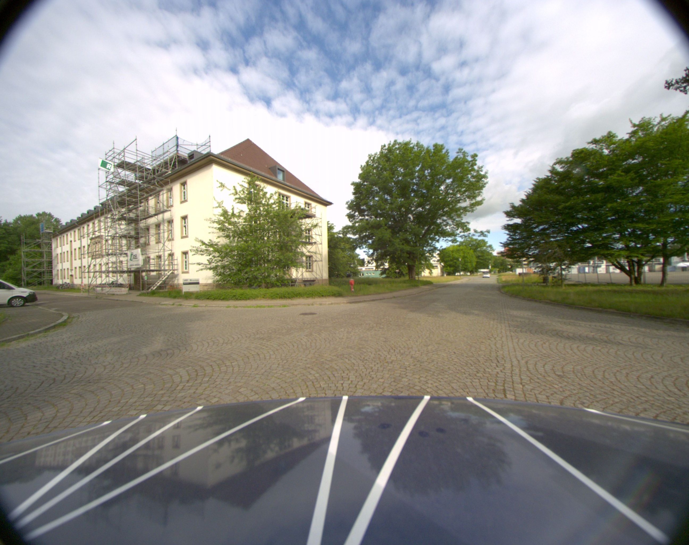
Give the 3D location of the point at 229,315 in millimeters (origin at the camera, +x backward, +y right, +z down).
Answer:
(-11107, -5332, 1833)

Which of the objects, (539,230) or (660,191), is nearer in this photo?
(660,191)

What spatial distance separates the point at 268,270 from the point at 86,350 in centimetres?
1272

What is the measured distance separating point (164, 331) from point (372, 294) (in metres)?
13.4

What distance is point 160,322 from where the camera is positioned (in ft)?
30.9

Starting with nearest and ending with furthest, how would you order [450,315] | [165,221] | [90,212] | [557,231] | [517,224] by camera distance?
[450,315] < [557,231] < [517,224] < [165,221] < [90,212]

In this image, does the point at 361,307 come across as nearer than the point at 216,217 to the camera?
Yes

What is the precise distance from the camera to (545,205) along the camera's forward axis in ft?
62.5

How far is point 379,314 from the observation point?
10.4 meters

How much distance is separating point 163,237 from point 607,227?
133 feet

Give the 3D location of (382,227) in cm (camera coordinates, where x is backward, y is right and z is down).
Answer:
(-2839, 436, -557)

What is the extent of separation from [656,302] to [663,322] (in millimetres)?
4185

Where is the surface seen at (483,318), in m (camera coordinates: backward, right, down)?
(-9.28, 5.27, 1.65)

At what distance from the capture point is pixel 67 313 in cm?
1326

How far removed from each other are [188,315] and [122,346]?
5451mm

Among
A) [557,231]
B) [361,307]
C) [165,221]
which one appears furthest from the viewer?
[165,221]

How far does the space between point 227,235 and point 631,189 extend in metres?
30.2

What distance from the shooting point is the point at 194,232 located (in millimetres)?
22897

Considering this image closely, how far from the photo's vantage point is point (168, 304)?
16.0 metres

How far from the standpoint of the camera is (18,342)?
23.6ft

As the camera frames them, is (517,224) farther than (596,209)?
Yes

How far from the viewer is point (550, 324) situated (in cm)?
806

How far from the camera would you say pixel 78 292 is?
32937mm
